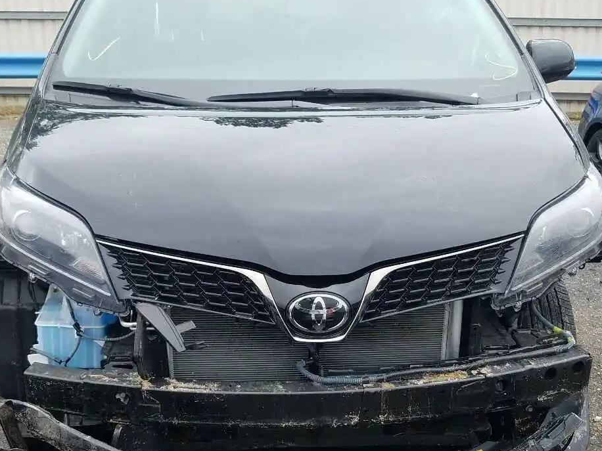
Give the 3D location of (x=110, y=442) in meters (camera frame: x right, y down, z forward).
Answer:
(-0.55, 0.62, 2.38)

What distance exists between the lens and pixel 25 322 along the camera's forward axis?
258 cm

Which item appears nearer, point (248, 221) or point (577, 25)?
point (248, 221)

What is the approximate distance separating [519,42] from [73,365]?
7.73 ft

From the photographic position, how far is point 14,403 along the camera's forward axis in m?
2.11

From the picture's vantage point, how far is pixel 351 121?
2.92 metres

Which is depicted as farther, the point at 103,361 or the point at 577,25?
the point at 577,25

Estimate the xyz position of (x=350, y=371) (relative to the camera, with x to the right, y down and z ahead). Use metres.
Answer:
(0.14, 0.41, 2.38)

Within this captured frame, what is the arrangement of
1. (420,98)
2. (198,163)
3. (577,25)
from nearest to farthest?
(198,163) < (420,98) < (577,25)

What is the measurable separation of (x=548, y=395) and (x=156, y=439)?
1095 mm

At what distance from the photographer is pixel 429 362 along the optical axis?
2.43 meters

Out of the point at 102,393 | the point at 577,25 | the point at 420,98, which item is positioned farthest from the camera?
the point at 577,25

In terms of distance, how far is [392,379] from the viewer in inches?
89.8

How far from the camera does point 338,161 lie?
8.57ft

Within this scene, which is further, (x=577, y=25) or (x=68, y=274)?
(x=577, y=25)

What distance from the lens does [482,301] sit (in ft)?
8.10

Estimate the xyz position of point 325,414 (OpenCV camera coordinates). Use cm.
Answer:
(7, 50, 222)

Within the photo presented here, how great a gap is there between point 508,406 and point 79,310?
1.26 m

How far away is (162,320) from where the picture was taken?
228 centimetres

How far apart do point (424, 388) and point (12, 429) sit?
1.09 m

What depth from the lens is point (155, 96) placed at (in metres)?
3.11

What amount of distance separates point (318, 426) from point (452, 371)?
1.32 feet

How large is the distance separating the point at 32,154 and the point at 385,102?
4.12ft
